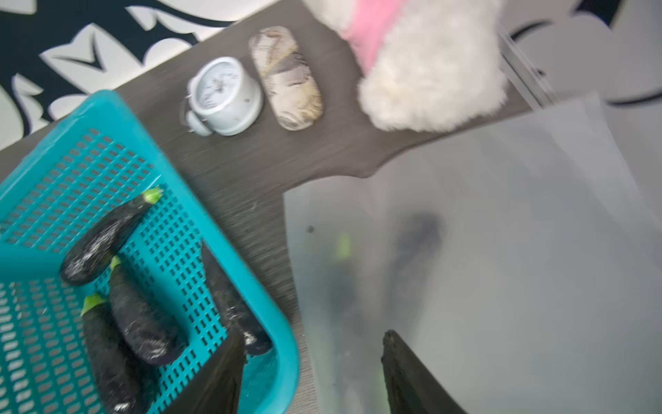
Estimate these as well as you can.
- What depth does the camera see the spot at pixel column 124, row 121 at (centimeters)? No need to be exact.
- 24 centimeters
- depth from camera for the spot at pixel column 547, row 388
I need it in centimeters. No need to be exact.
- 19 centimeters
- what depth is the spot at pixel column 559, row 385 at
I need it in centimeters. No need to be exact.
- 18 centimeters
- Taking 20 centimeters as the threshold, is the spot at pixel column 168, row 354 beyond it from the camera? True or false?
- True
